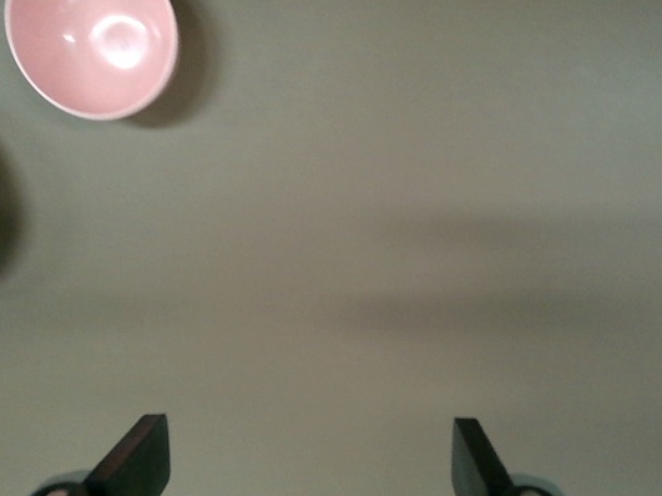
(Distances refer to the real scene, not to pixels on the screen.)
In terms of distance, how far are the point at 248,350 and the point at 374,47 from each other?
0.322 metres

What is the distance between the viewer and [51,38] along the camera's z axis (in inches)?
16.66

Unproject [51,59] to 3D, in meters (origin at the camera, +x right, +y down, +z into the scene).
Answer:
(-0.241, -0.163, 0.423)

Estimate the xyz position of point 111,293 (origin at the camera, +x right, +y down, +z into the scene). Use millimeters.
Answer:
(-224, 47, 498)

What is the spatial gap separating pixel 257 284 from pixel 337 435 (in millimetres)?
190

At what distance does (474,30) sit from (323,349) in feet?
1.112

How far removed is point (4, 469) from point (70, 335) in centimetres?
18.8

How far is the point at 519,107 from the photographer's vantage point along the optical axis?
0.444 meters

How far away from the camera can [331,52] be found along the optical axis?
1.443 feet

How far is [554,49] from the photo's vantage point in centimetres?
43.2

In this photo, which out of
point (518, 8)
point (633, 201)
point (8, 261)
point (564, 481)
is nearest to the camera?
point (518, 8)

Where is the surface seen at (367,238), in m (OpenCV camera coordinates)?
(0.036, -0.009, 0.473)

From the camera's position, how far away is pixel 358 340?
0.497 meters

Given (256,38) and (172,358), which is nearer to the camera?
(256,38)

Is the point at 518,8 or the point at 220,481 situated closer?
the point at 518,8

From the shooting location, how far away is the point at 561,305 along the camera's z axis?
1.586 feet

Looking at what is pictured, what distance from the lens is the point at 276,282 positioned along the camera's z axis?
0.487 meters

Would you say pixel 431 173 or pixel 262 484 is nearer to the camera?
pixel 431 173

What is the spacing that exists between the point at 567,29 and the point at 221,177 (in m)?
0.347

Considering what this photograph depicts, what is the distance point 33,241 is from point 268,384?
0.278 meters

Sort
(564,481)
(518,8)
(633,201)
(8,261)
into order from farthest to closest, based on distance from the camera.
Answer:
1. (564,481)
2. (8,261)
3. (633,201)
4. (518,8)

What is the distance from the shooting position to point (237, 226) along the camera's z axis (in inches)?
18.77

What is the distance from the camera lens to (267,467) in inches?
21.12
